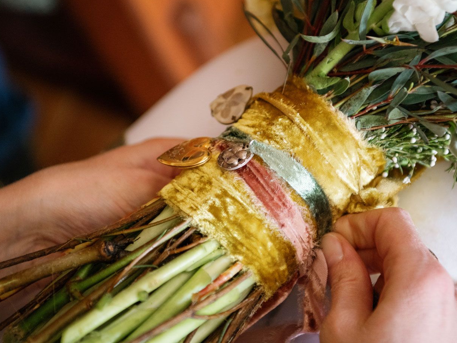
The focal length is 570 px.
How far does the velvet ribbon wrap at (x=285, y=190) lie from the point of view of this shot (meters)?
0.235
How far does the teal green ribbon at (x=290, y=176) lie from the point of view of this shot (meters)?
0.235
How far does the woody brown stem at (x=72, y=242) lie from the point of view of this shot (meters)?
0.236
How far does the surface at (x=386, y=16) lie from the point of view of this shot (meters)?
0.214
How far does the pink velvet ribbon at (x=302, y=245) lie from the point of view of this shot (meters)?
0.238
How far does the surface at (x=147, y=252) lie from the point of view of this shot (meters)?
0.227
